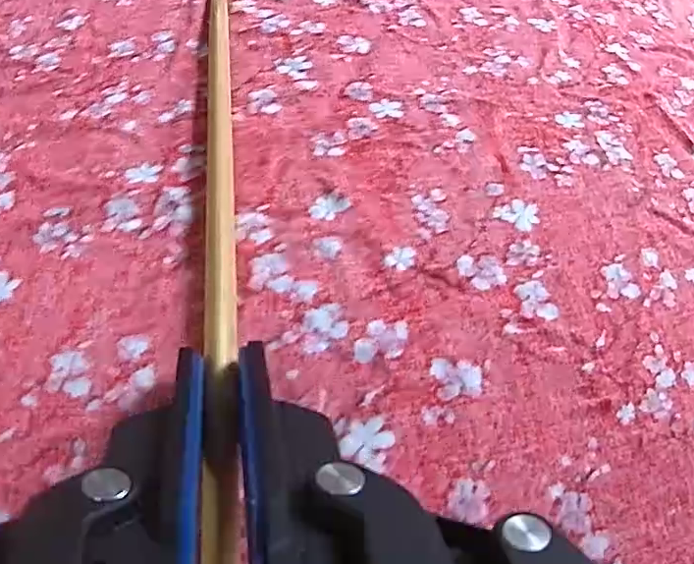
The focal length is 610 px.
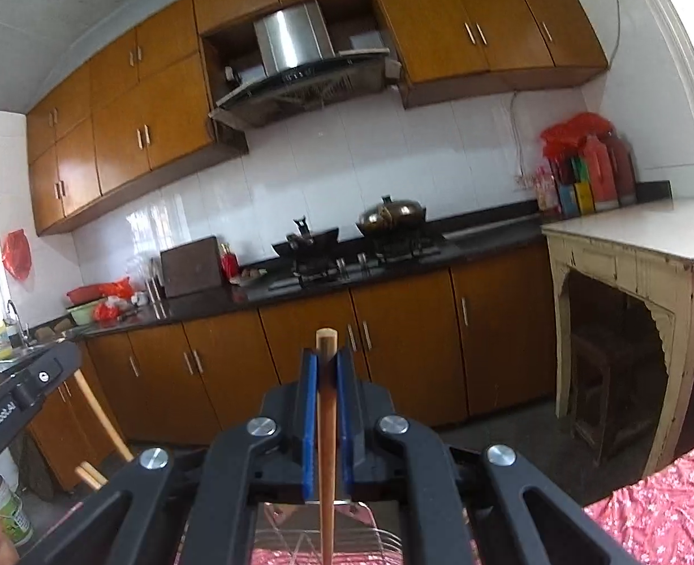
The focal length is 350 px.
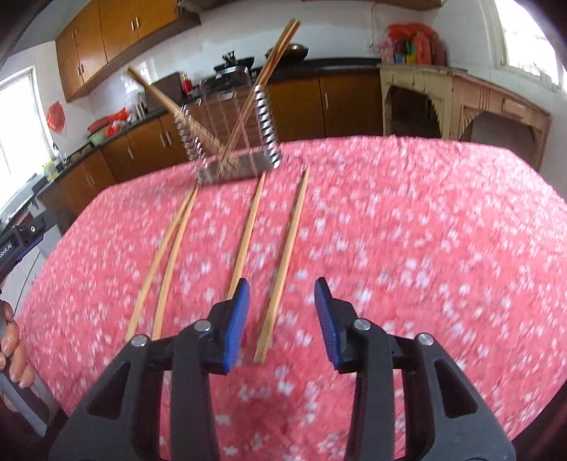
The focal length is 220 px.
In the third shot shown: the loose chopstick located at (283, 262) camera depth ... 7.3 inches
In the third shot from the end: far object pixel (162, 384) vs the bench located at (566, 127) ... The bench located at (566, 127)
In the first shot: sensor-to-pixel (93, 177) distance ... 6.2 inches
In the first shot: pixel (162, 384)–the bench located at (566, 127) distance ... 5.8 inches
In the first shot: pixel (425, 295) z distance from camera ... 5.7 inches
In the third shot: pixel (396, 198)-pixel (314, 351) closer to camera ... Pixel (314, 351)
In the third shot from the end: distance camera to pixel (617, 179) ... 6.9 inches
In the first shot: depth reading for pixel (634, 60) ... 8.6 inches
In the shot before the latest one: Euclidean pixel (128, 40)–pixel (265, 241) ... 58.3 inches
